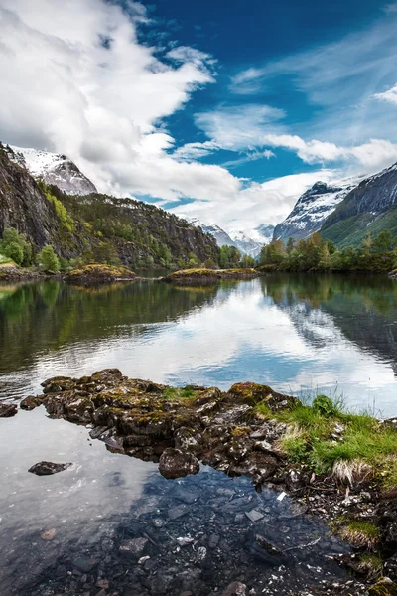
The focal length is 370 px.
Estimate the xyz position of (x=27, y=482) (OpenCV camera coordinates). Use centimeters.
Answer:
(-672, 722, 1445)

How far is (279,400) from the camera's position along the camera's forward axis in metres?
21.0

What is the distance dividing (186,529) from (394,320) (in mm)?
53338

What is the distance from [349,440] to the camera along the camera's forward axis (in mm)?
14664

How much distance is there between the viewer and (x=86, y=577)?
31.8 ft

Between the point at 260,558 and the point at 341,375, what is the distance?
75.9 ft

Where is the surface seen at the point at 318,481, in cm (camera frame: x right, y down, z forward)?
(433, 663, 1333)

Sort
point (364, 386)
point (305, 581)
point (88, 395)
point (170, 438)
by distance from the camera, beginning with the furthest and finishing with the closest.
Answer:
1. point (364, 386)
2. point (88, 395)
3. point (170, 438)
4. point (305, 581)

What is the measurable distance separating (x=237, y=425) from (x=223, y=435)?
1442 millimetres

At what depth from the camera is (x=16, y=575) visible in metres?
9.80

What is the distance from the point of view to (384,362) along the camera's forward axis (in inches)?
1357

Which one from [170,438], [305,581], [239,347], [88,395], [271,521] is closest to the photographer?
[305,581]

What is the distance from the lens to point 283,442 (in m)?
15.5

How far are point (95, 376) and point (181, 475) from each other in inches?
556

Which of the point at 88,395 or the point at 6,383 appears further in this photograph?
the point at 6,383

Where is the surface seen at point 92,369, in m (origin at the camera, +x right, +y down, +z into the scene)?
(-9.47, 6.36, 33.00)

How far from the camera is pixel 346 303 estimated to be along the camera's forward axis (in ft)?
255

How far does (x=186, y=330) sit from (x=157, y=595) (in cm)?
4366

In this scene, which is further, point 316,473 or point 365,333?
point 365,333

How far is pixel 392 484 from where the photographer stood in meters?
12.0

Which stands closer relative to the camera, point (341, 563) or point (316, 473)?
point (341, 563)

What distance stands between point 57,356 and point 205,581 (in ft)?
102

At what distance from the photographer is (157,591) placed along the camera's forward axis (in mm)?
9273
